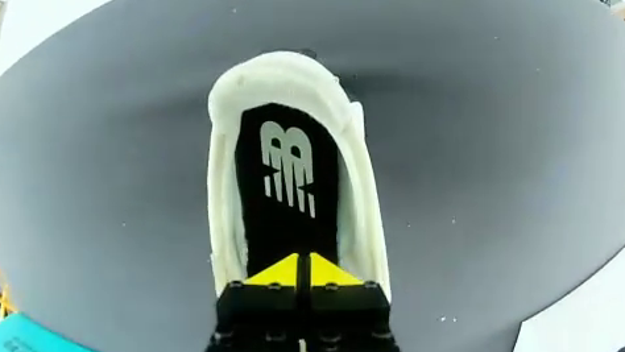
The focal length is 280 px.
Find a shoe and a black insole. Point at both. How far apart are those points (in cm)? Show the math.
Shoe: pixel (289, 179), depth ≈ 14.7 cm
Black insole: pixel (286, 153), depth ≈ 14.5 cm
Offset across the image ≈ 1.4 cm
Depth offset = 14.7 - 14.5 = 0.2 cm
Distance = √(offset across the image² + depth offset²) = √(1.4² + 0.2²) = 1.4 cm
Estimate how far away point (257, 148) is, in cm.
14.6
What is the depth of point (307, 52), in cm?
19.4
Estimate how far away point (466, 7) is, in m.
0.187
